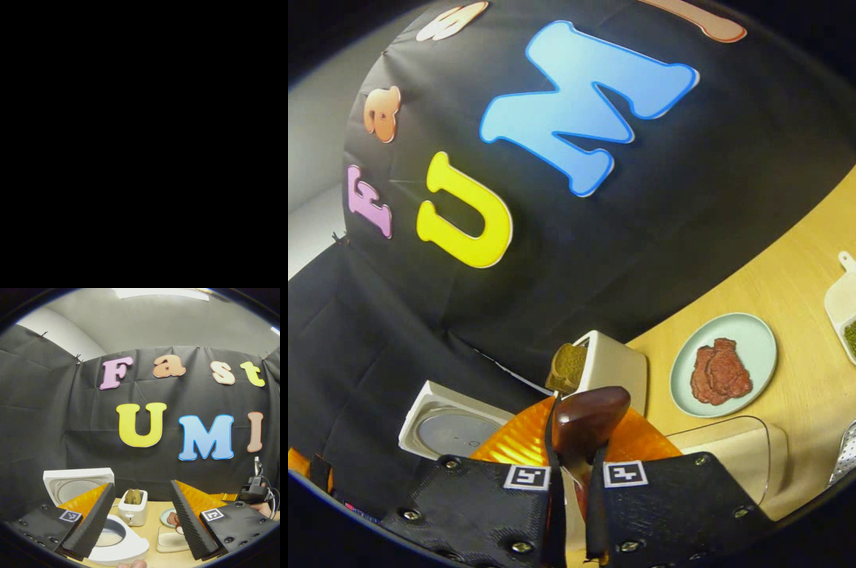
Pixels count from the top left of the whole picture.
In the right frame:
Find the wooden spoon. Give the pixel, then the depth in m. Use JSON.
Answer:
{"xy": [588, 422], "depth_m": 0.080}

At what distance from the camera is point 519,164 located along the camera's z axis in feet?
1.29

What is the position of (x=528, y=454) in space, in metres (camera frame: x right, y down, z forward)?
(-0.017, 0.076, 0.077)

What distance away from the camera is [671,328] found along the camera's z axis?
1.721ft

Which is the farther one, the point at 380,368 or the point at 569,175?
the point at 380,368

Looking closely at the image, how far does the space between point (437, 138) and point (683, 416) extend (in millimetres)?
772

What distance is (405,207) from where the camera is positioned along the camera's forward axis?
53.6 cm

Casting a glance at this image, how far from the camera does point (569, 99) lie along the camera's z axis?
0.931ft

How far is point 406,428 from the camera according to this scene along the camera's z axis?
32.2 cm

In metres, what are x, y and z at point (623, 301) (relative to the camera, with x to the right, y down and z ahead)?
(0.111, 0.041, 0.534)

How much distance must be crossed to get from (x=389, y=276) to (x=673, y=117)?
948mm

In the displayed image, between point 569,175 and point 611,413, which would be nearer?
point 611,413

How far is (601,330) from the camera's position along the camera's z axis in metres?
0.60

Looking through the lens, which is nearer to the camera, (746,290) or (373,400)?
(746,290)

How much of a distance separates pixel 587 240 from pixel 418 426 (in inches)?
20.53

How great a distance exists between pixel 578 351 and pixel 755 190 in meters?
0.44

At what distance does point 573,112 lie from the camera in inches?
11.87

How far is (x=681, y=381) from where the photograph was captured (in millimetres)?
389
